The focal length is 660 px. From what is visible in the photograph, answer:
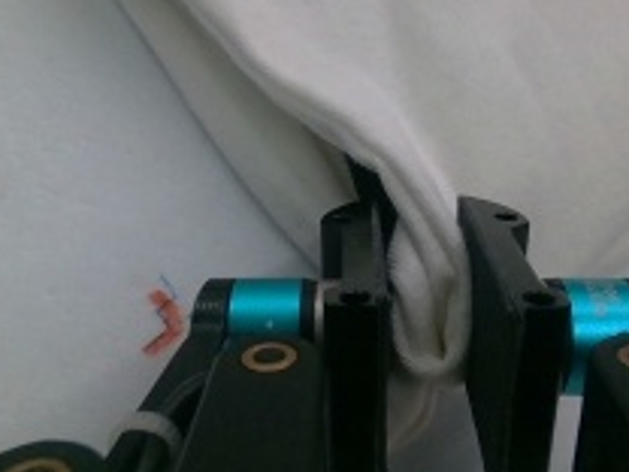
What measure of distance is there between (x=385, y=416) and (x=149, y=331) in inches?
1.84

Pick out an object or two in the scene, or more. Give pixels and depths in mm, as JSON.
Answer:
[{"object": "fabric", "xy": [430, 298], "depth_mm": 96}]

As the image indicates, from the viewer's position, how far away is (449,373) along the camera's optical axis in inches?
3.59

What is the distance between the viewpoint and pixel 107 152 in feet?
0.417

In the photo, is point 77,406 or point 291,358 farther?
point 77,406

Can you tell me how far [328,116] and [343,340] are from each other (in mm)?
42

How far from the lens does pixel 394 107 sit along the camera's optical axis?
120 millimetres

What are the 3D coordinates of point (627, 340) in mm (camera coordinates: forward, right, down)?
(71, 35, 12)

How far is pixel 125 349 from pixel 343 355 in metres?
0.045

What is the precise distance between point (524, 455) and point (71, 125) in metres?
0.101

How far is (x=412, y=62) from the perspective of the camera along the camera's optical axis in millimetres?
133

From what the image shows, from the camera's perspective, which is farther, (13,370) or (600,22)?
(600,22)

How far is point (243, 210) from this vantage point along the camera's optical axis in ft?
0.377

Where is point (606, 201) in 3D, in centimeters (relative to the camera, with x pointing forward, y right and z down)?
(11.6, 5.3, -0.6)

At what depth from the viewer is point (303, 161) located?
11.3 centimetres

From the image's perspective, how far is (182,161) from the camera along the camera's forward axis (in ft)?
0.417

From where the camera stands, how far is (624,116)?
5.12 inches
